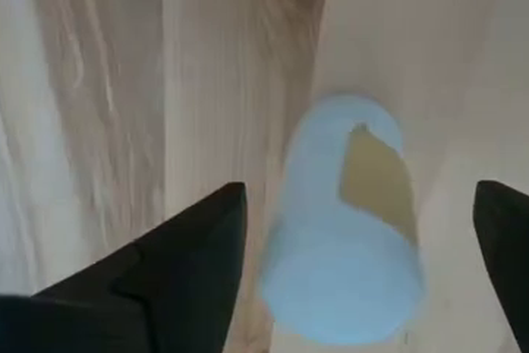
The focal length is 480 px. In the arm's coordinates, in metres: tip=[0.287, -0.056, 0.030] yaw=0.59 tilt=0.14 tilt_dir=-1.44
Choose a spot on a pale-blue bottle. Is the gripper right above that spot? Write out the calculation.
Pale-blue bottle: pixel (339, 249)
Spot straight below the gripper: (360, 205)
Gap right in the picture: about -0.004 m
Gap up in the picture: about 0.004 m
Picture right, in the arm's axes = (cos(yaw), sin(yaw)) = (cos(0.59), sin(0.59)) = (0.831, 0.556)
Picture up, in the arm's axes = (-sin(yaw), cos(yaw)) = (-0.556, 0.831)
Move = gap right * picture right + gap up * picture up = -0.004 * (0.831, 0.556) + 0.004 * (-0.556, 0.831) = (-0.006, 0.001) m
Target = tip + move = (0.287, -0.056) + (-0.006, 0.001) = (0.281, -0.055) m
Distance to move = sqrt((-0.006)^2 + 0.001^2) = 0.006 m
Lined up (within 0.02 m)? 0.006 < 0.02, so yes
